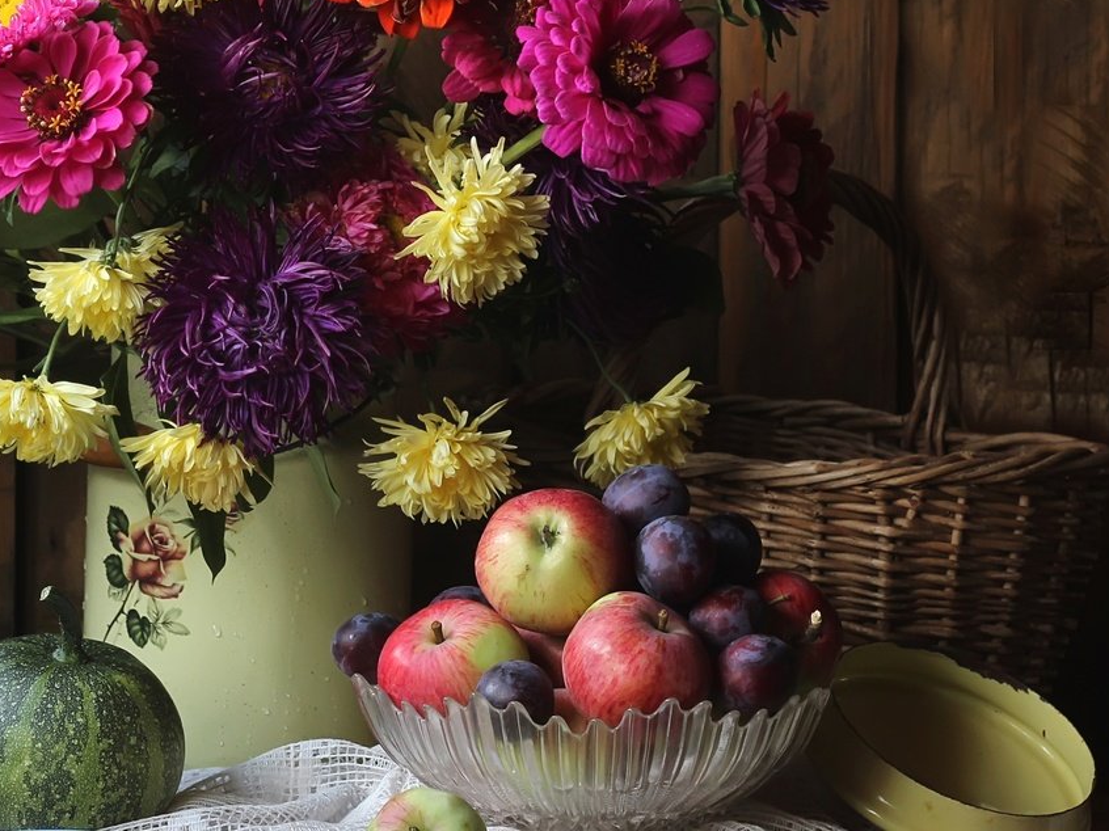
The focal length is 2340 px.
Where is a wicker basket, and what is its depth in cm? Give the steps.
Pixel: (918, 498)
Edge pixels: (716, 399), (1074, 625)
Size in the image = sqrt((1074 - 716)^2 + (625 - 399)^2) = 423 px
Actual size ≈ 23.9 cm
Depth = focal length * actual size / size in the image = 2340 * 23.9 / 423 = 132.2 cm
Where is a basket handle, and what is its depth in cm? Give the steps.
Pixel: (920, 311)
Edge pixels: (873, 186), (940, 452)
Size in the image = sqrt((940 - 873)^2 + (452 - 186)^2) = 274 px
Actual size ≈ 16.3 cm
Depth = focal length * actual size / size in the image = 2340 * 16.3 / 274 = 139.2 cm
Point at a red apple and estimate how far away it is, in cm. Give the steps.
Pixel: (551, 557)
Edge pixels: (479, 583), (624, 532)
Size in the image = sqrt((624 - 479)^2 + (583 - 532)^2) = 154 px
Actual size ≈ 7.6 cm
Depth = focal length * actual size / size in the image = 2340 * 7.6 / 154 = 115.5 cm
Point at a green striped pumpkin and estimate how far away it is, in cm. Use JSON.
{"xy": [57, 733], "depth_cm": 116.5}
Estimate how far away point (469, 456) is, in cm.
119.6
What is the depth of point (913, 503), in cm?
129.5
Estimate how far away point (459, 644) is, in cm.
113.7
